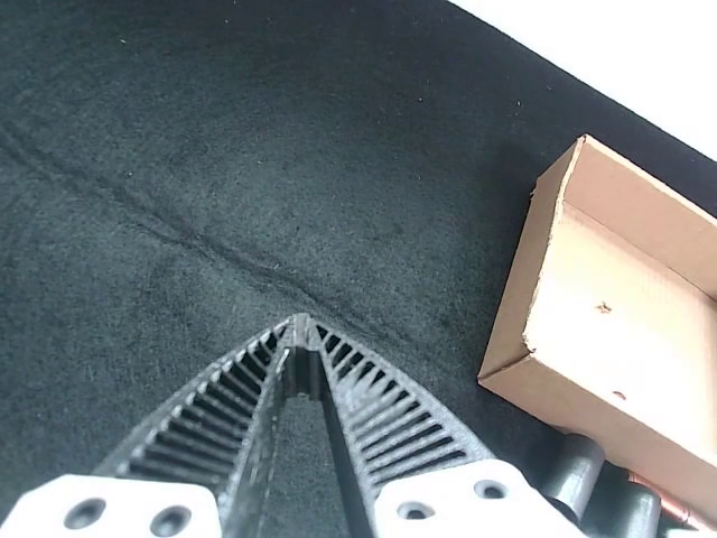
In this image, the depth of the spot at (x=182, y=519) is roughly 6.8 cm.
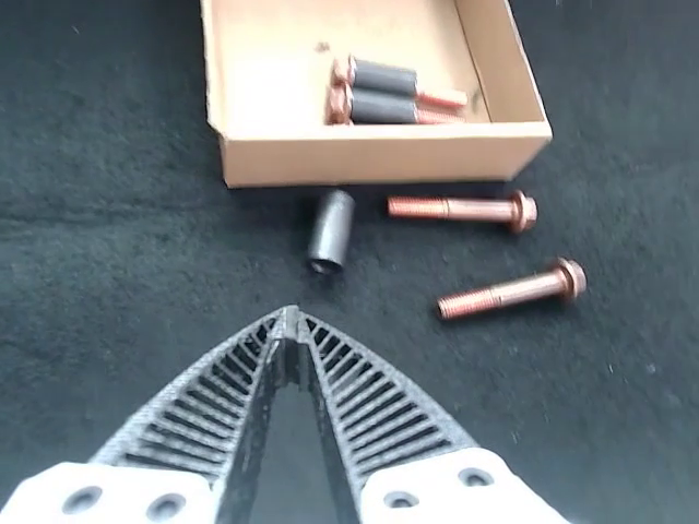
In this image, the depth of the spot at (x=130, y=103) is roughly 23.7 cm.
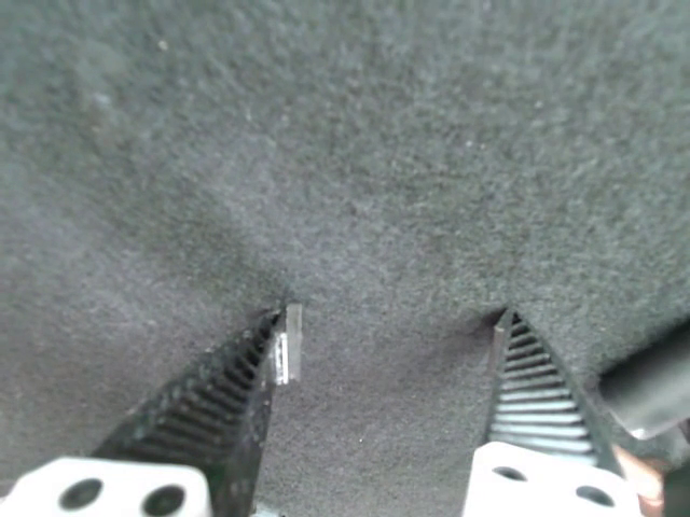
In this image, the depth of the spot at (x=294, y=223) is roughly 10.8 cm.
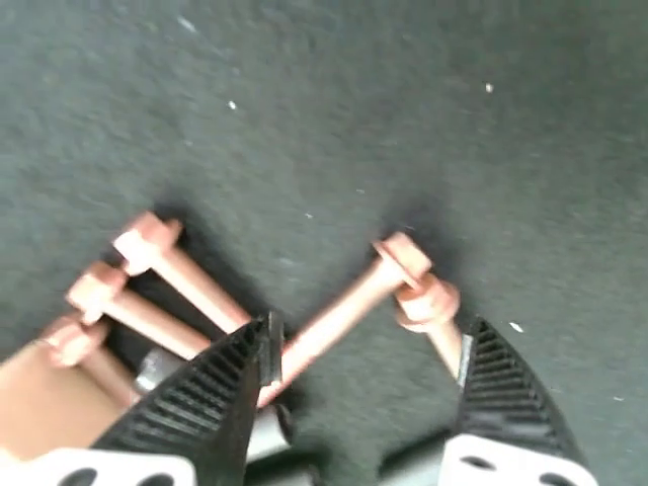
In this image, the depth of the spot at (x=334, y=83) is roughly 12.5 cm.
